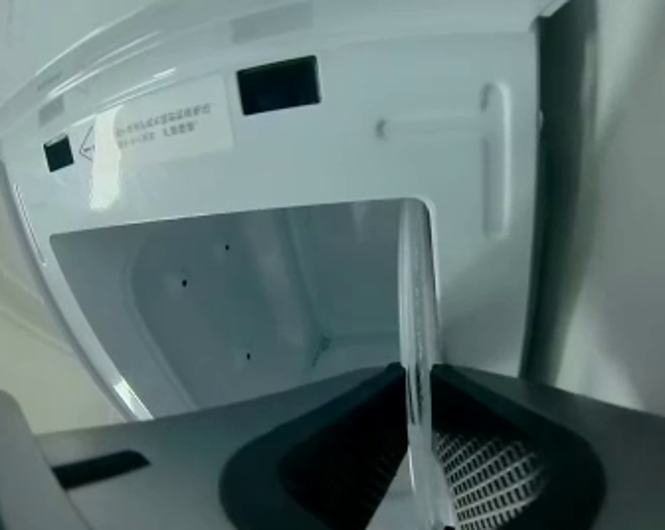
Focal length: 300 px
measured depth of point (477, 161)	6.3 centimeters
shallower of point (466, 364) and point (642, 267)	point (642, 267)
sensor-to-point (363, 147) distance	6.9 centimeters
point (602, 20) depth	3.8 centimeters
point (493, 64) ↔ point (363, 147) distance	3.7 centimeters
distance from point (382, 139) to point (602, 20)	6.6 centimeters
